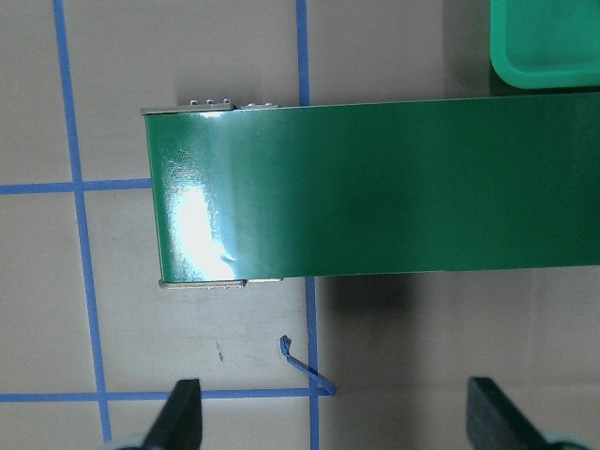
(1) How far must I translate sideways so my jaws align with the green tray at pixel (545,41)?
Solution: 0.226 meters right
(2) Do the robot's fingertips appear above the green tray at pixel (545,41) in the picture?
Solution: no
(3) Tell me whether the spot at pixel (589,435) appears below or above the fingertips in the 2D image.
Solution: below
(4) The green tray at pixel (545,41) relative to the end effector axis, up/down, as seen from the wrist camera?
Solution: 0.210 meters up
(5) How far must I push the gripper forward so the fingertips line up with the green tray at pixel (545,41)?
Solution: 0.285 meters
